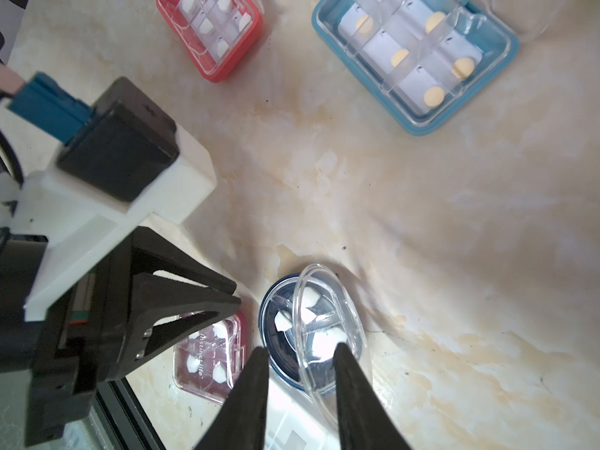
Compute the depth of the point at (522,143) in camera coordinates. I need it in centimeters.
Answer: About 14.3 cm.
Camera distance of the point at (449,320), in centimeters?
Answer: About 15.6 cm.
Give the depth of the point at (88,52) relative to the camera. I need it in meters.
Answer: About 0.308 m.
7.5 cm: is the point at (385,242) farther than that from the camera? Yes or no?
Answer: Yes.
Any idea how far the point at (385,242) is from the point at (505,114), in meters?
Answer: About 0.099 m.
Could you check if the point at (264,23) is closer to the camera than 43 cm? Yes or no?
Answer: Yes.
